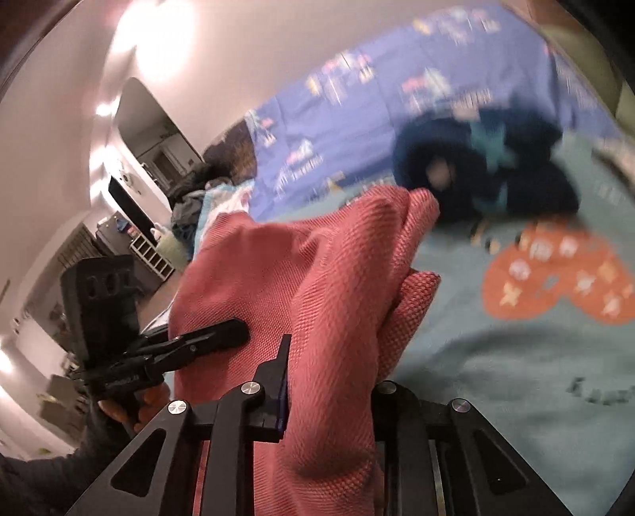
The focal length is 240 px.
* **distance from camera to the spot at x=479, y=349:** 11.9 cm.
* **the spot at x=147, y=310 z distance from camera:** 325.0 cm.
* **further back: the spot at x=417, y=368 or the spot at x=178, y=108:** The spot at x=178, y=108.
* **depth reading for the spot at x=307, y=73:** 90.3 cm.
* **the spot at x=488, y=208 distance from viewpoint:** 18.7 cm.
